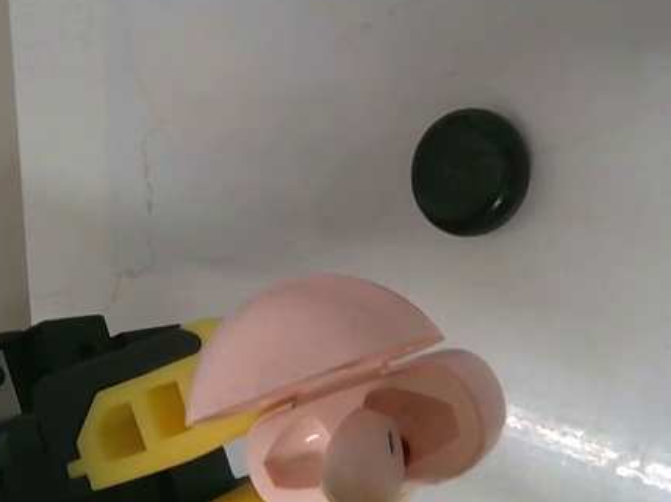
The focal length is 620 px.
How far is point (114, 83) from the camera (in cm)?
40.8
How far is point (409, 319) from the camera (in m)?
0.09
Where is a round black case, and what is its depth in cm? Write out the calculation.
Location: (470, 169)
Edges: (470, 108), (470, 235)
Apparent size = 235 − 108 = 127 px
Actual size ≈ 4.8 cm
Depth = focal length × actual size / apparent size = 620 × 4.8 / 127 = 23.4 cm
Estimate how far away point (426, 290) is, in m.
0.28
